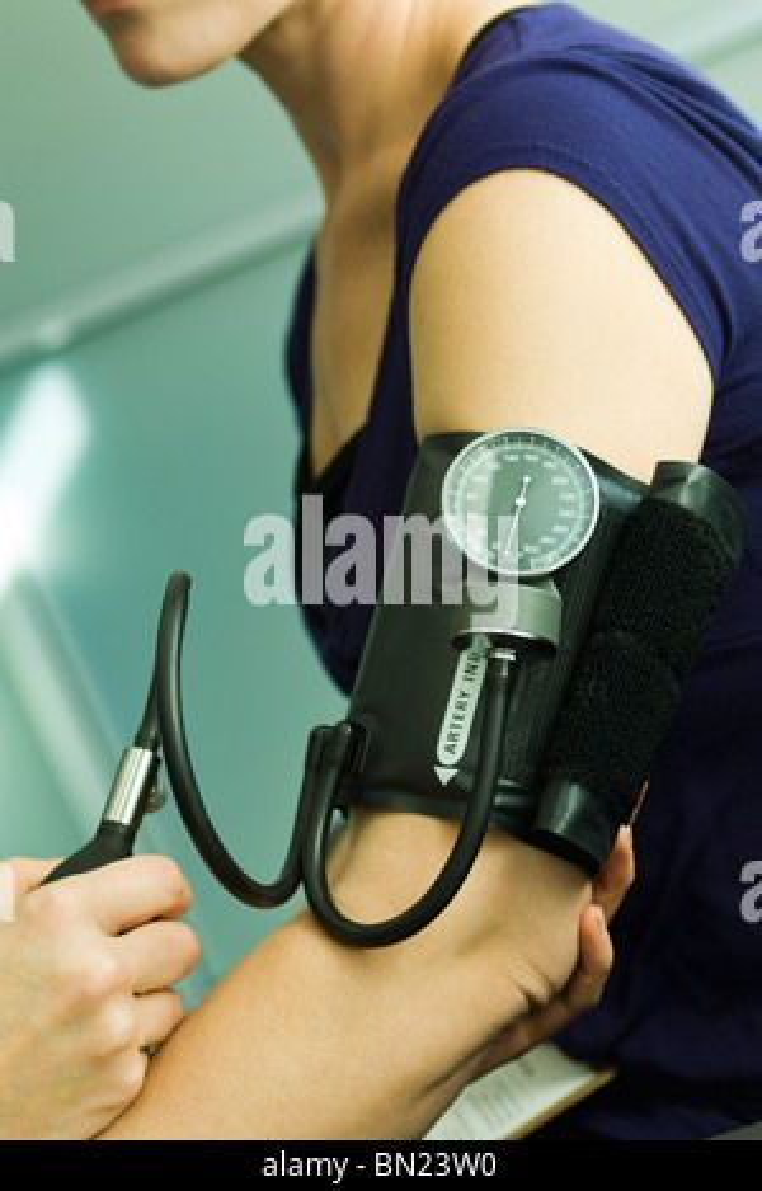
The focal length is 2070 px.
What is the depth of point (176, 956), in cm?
75.9
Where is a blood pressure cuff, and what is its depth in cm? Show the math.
Position in the image: (549, 681)
Opposite edges: (336, 803), (732, 493)
Span in the image = sqrt((732 - 336)**2 + (803 - 493)**2) = 503 px
Actual span ~ 17.4 cm
Depth = focal length * actual span / span in the image = 2070 * 17.4 / 503 = 71.6 cm
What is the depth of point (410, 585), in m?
0.74
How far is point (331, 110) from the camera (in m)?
1.04
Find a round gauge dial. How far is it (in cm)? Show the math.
Position in the image: (521, 501)
Opposite edges: (443, 496), (598, 509)
Span in the image = sqrt((598 - 443)**2 + (509 - 496)**2) = 156 px
Actual span ~ 5.3 cm
Depth = focal length * actual span / span in the image = 2070 * 5.3 / 156 = 70.3 cm
